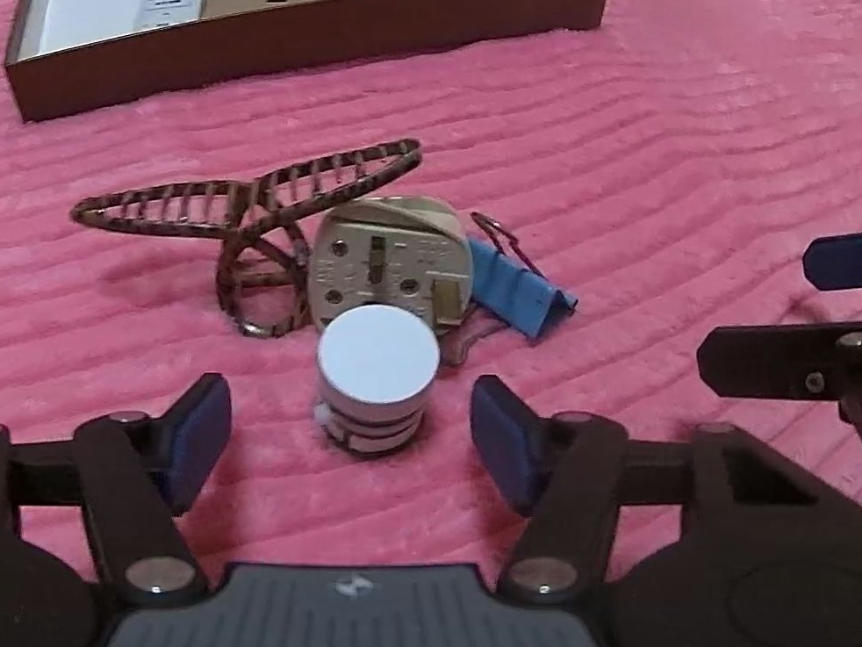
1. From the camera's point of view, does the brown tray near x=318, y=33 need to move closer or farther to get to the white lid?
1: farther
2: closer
2
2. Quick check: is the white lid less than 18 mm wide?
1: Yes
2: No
2
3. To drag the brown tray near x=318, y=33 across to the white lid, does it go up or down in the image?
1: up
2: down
2
